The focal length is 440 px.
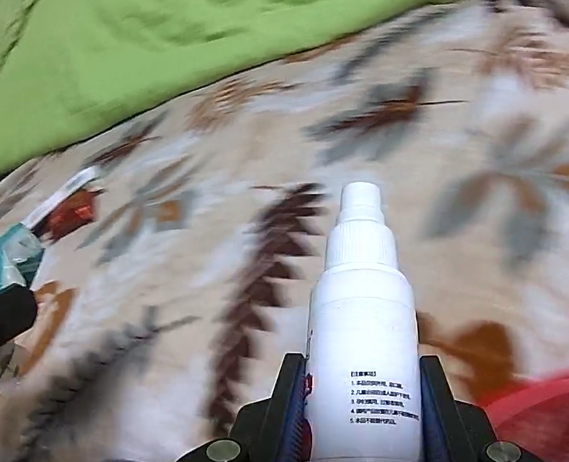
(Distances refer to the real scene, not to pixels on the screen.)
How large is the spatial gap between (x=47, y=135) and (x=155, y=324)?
545 mm

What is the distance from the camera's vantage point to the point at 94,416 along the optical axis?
0.272 m

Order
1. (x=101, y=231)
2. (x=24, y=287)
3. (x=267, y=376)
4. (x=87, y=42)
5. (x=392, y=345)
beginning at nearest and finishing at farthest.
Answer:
(x=392, y=345)
(x=24, y=287)
(x=267, y=376)
(x=101, y=231)
(x=87, y=42)

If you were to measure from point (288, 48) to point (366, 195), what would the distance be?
51.7 centimetres

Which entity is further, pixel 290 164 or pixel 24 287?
pixel 290 164

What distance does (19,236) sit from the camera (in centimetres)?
17.3

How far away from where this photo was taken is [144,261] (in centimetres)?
37.4

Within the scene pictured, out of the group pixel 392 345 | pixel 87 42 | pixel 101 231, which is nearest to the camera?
pixel 392 345

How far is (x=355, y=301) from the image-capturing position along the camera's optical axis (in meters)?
0.110

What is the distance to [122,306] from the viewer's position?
1.108 ft

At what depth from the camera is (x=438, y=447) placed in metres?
0.080

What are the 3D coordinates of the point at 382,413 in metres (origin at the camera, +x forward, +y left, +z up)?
(0.090, -0.021, -0.041)

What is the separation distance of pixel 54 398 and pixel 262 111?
1.135 feet

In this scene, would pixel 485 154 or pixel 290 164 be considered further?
pixel 290 164

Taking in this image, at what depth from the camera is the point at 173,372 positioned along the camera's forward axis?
0.275 m

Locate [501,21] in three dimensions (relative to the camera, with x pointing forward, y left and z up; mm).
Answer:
(459, -260, 268)

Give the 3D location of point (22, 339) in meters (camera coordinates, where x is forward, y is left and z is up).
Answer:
(0.370, 0.262, -0.100)

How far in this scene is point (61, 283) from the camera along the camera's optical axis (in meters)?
0.409

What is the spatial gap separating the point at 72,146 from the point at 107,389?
1.751ft

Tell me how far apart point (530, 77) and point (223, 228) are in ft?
1.040

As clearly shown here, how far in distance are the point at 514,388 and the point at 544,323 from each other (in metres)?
0.041

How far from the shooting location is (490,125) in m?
0.317

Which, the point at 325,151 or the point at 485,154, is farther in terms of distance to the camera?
the point at 325,151
